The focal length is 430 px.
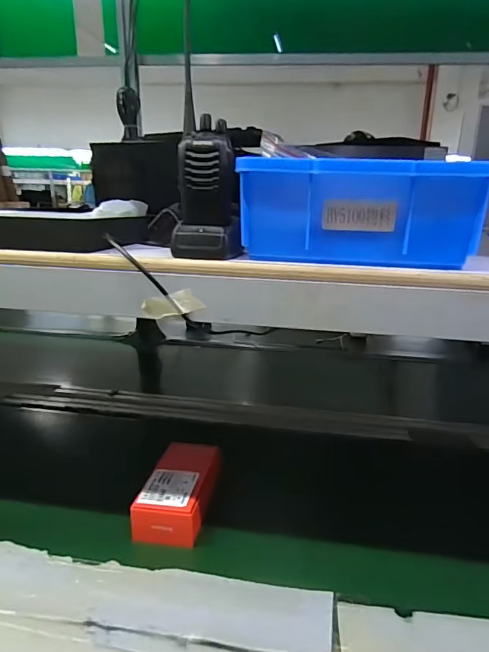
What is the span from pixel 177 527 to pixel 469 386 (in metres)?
1.325

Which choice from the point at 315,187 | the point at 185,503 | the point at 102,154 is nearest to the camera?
the point at 315,187

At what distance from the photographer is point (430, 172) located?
38.5 cm

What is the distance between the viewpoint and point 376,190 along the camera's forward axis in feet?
1.337

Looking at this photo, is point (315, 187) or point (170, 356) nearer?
point (315, 187)

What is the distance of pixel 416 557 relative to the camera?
758 millimetres

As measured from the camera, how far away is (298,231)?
429 millimetres

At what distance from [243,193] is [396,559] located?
718 millimetres

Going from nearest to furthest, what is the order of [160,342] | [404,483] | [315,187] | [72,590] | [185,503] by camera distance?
[315,187]
[72,590]
[185,503]
[404,483]
[160,342]

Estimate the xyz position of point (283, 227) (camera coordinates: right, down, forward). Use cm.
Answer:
(4.0, -9.8, 43.4)

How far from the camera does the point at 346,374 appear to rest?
154.0 cm

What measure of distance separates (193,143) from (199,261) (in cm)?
11.5

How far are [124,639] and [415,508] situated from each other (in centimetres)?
55.4

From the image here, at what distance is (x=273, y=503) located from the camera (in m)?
0.890

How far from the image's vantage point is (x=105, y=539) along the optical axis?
732 millimetres

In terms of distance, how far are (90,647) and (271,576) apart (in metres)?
0.444

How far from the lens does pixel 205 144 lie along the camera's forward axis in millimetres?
436

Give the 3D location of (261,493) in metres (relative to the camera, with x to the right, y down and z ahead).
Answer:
(0.038, 0.355, 0.900)

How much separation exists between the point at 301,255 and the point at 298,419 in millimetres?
579

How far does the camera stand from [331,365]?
156.0 centimetres

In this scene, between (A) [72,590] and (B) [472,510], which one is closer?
(A) [72,590]

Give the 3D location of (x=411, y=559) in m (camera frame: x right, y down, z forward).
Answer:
(0.306, 0.427, 0.761)
